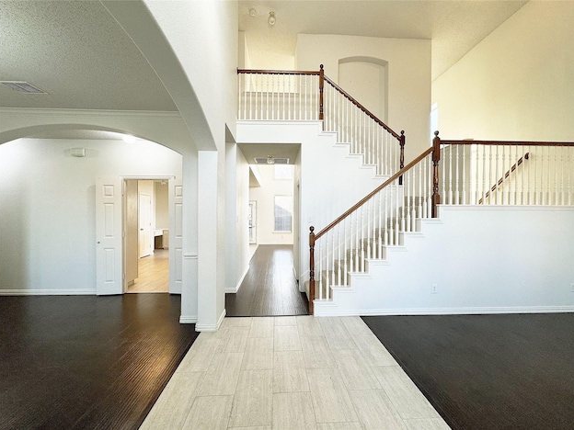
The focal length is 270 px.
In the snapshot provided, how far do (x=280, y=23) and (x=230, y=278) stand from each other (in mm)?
5261

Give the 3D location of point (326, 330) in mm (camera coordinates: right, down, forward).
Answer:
(483, 1417, 3272)

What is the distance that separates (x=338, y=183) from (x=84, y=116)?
3.89 metres

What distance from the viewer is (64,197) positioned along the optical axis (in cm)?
483

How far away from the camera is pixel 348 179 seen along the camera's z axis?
4769 millimetres

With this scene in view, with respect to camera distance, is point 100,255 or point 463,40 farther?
point 463,40

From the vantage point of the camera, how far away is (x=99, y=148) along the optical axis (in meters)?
4.80

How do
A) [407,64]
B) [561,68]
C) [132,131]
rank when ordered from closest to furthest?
[132,131] < [561,68] < [407,64]

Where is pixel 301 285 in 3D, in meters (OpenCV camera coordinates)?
(0.27, 1.30, 4.92)

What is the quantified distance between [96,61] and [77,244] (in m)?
3.70

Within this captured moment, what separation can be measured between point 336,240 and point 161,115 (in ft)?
10.5

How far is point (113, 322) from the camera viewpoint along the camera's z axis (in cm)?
357

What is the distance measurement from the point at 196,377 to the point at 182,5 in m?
3.08

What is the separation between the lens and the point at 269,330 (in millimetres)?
3284

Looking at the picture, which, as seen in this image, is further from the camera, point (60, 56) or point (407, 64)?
point (407, 64)

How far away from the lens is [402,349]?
2813 mm

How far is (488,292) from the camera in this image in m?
3.85

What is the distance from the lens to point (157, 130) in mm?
3726

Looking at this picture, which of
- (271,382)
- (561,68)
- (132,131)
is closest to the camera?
(271,382)

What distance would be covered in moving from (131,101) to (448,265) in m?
4.79

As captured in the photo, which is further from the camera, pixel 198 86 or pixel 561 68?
pixel 561 68

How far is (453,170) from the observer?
14.4 feet

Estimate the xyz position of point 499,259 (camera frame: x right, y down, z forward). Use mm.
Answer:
(3081, 647, 3840)
